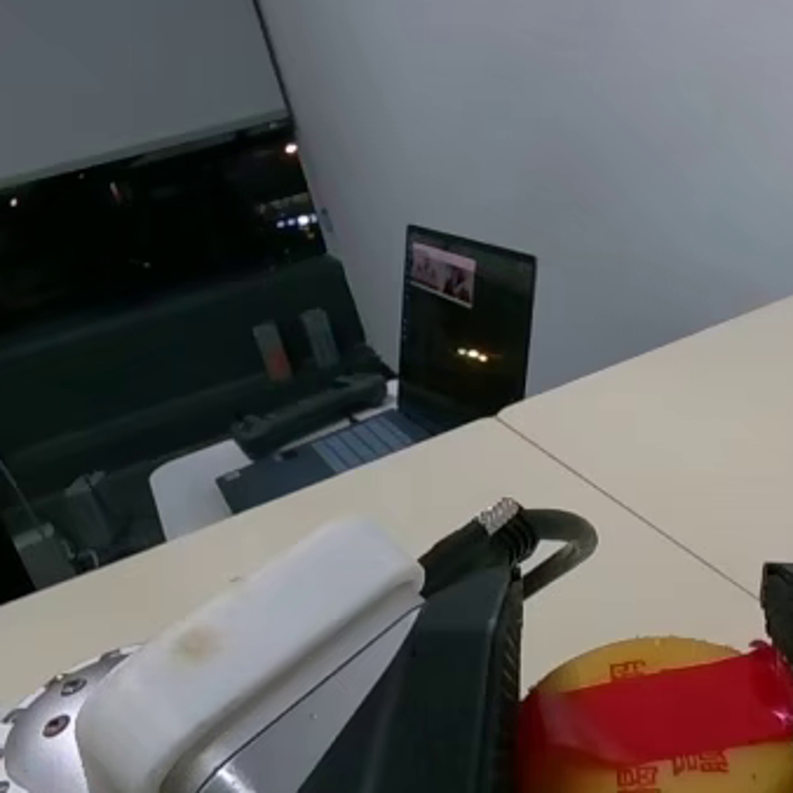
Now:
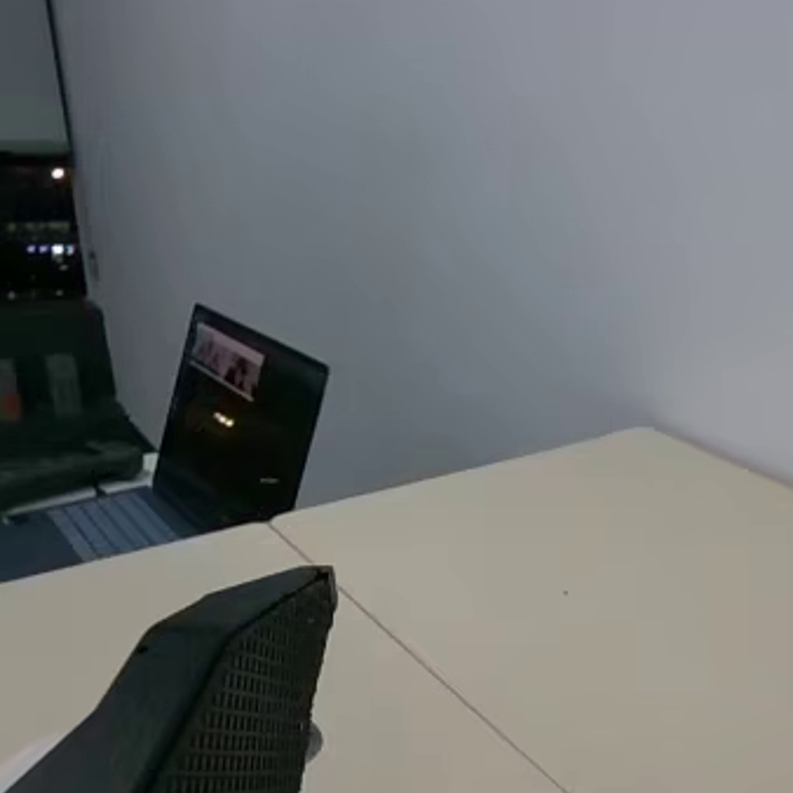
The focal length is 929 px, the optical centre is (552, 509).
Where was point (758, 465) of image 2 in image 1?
out of view
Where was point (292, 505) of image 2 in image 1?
[520, 396]
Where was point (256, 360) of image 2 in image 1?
[469, 266]
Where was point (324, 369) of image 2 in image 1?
[532, 260]
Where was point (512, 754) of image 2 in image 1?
[746, 596]
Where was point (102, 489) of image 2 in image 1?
[355, 417]
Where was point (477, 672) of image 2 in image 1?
[706, 522]
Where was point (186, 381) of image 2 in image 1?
[411, 302]
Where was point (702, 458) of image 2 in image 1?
out of view
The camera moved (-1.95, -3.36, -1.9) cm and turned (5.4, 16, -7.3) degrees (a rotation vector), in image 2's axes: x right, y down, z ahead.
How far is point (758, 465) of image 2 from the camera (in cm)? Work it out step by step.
Same point in image 1: out of view, so can't triangulate
Depth ~ 78.3 cm
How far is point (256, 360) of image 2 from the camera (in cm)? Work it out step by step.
Same point in image 1: (469, 266)
Lens distortion: small
Without the rotation = (469, 266) rotated by (-5.4, -16, 7.3) degrees = (227, 320)
Shift in y = 320 - 360 = -40 px
Pixels from centre = 320 - 509 = -189 px
Depth = (focal length * move down - pixels from centre * move ahead) / shift = (929 * (-3.36) - (-189) * (-1.9)) / (-40) = (-3121.44 - 359.1) / (-40) = -3480.54 / (-40) = 87.0 cm
